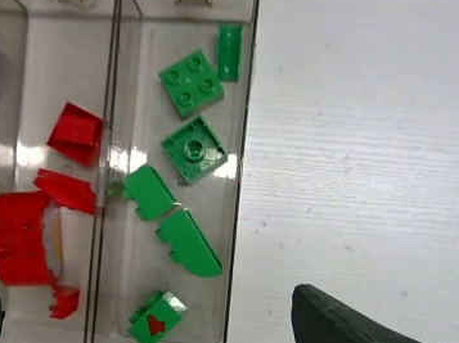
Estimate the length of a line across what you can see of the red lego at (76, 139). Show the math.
Actual span ≈ 3.2 cm
Edges: (68, 157), (90, 113)
Apparent span = √((90 - 68)² + (157 - 113)²) = 49 px
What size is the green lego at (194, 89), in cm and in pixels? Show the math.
Actual span ≈ 3.3 cm
Edges: (180, 62), (204, 107)
Apparent span = √((204 - 180)² + (107 - 62)²) = 51 px
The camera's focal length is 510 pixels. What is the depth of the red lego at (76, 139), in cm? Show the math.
Distance from the camera = focal length · actual span / apparent span = 510 · 3.2 / 49 = 33.3 cm
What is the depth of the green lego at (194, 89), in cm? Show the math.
Distance from the camera = focal length · actual span / apparent span = 510 · 3.3 / 51 = 33.0 cm
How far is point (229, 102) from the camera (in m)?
0.34
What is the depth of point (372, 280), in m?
0.33
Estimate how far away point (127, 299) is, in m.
0.35
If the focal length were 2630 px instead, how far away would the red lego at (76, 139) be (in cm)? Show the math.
Distance from the camera = focal length · actual span / apparent span = 2630 · 3.2 / 49 = 171.8 cm
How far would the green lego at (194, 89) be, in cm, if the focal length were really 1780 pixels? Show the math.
Distance from the camera = focal length · actual span / apparent span = 1780 · 3.3 / 51 = 115.2 cm
